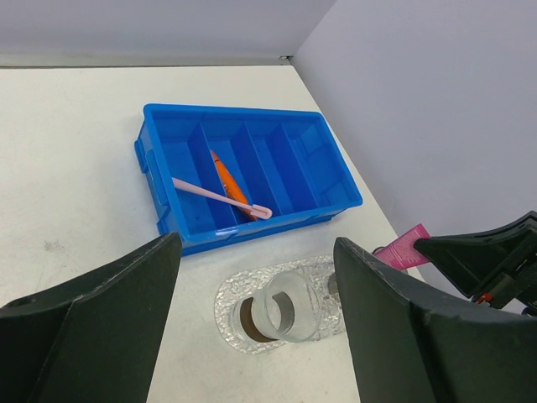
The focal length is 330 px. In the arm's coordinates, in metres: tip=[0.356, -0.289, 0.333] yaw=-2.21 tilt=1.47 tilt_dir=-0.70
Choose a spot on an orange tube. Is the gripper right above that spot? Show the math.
Orange tube: at (233, 192)
Going straight down, the gripper lands at: (119, 344)
Error right in the image ≈ 0.106 m
Error up in the image ≈ 0.226 m
Image right, in the arm's axes = (cos(yaw), sin(yaw)) = (cos(-2.21), sin(-2.21)) = (-0.597, -0.803)
Image up, in the arm's axes = (-sin(yaw), cos(yaw)) = (0.803, -0.597)
Move = error right × image right + error up × image up = 0.106 × (-0.597, -0.803) + 0.226 × (0.803, -0.597) = (0.118, -0.220) m
Goal = tip + move = (0.356, -0.289) + (0.118, -0.220) = (0.474, -0.509) m
Length of the move = √(0.118² + (-0.220)²) = 0.250 m
Lined up (within 0.02 m)? 0.250 ≥ 0.02, so no
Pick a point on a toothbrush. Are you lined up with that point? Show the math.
Toothbrush: at (256, 210)
Going straight down, the gripper lands at: (119, 344)
Error right in the image ≈ 0.120 m
Error up in the image ≈ 0.172 m
Image right, in the arm's axes = (cos(yaw), sin(yaw)) = (cos(-2.21), sin(-2.21)) = (-0.597, -0.803)
Image up, in the arm's axes = (-sin(yaw), cos(yaw)) = (0.803, -0.597)
Move = error right × image right + error up × image up = 0.120 × (-0.597, -0.803) + 0.172 × (0.803, -0.597) = (0.066, -0.199) m
Goal = tip + move = (0.356, -0.289) + (0.066, -0.199) = (0.422, -0.488) m
Length of the move = √(0.066² + (-0.199)²) = 0.210 m
Lined up (within 0.02 m)? 0.210 ≥ 0.02, so no
